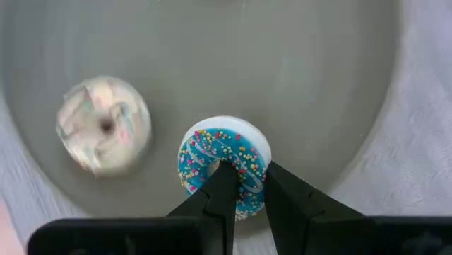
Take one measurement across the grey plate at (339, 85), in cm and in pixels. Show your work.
True size ~ 23.7 cm
Edges: (8, 108), (381, 108)
Size in pixels = 381 - 8 = 373 px
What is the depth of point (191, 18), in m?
0.13
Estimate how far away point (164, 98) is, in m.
0.13
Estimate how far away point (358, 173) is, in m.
0.12
